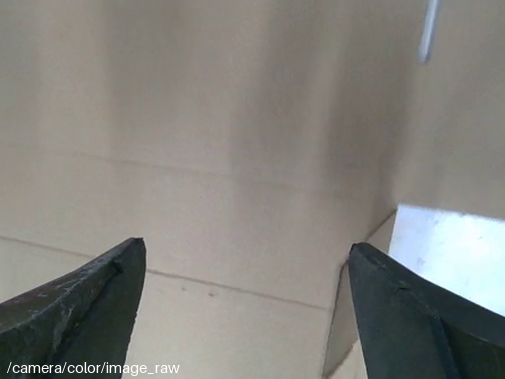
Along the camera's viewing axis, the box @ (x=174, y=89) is 207 millimetres out.
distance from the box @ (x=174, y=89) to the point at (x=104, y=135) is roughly 47 millimetres
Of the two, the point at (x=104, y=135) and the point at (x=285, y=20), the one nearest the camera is the point at (x=285, y=20).
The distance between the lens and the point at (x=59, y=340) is 82 millimetres.
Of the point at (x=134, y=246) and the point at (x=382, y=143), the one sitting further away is the point at (x=382, y=143).
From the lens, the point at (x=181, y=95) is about 207 millimetres away.
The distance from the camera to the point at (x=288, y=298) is 228 millimetres.
